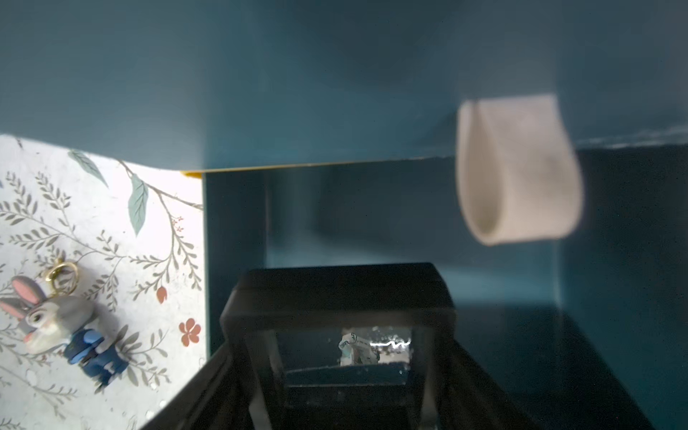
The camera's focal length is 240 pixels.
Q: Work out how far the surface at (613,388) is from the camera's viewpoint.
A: About 11.7 cm.
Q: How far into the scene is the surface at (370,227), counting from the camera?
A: About 15.8 cm.
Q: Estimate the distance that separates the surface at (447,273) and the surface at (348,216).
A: Best guess: 7.2 cm.
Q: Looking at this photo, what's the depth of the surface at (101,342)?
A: It's roughly 16.0 cm from the lens.
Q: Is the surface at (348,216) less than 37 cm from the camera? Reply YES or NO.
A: YES
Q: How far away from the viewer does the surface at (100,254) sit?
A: Looks like 17.4 cm.
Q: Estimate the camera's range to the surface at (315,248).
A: I'd estimate 16.1 cm.
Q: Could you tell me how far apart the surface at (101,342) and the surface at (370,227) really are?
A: Just about 19.3 cm.
